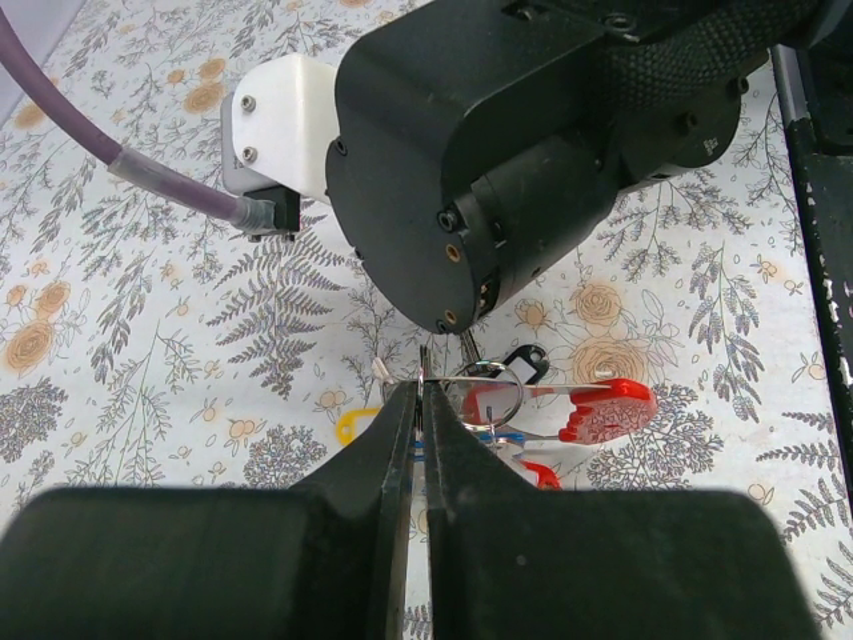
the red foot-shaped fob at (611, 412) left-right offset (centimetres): right by 6.2
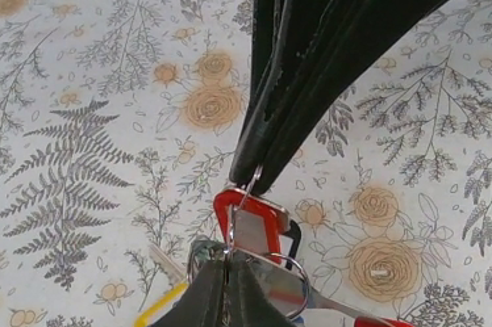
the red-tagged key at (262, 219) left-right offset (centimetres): right by 1.2
